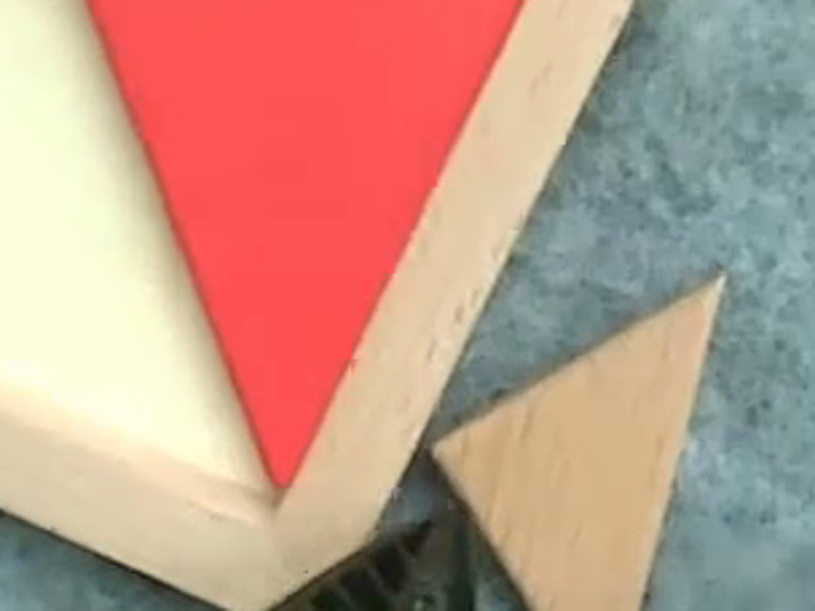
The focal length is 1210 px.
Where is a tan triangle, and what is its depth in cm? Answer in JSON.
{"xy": [567, 470], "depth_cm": 12.5}
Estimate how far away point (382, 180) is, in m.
0.115
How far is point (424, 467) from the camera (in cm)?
12.9
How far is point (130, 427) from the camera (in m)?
0.123
